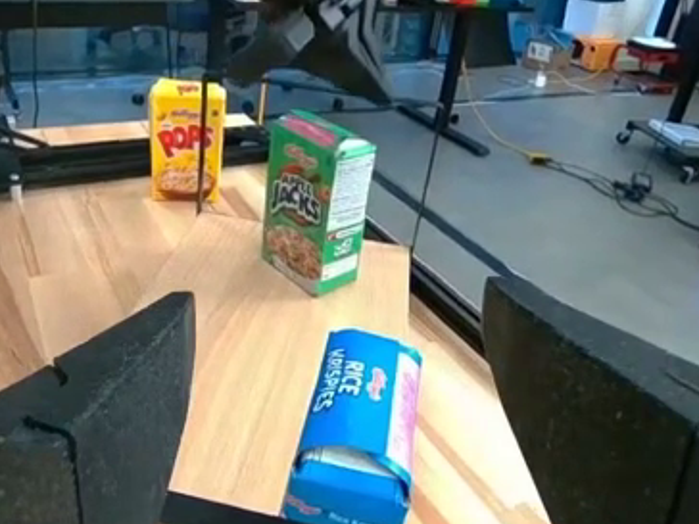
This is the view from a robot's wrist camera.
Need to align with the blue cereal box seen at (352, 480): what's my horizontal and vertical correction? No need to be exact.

Right: 1 cm, then down: 9 cm.

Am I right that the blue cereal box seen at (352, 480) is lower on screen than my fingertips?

Yes.

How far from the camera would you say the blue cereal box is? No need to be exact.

18 cm.

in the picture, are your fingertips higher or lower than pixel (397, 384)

Higher.

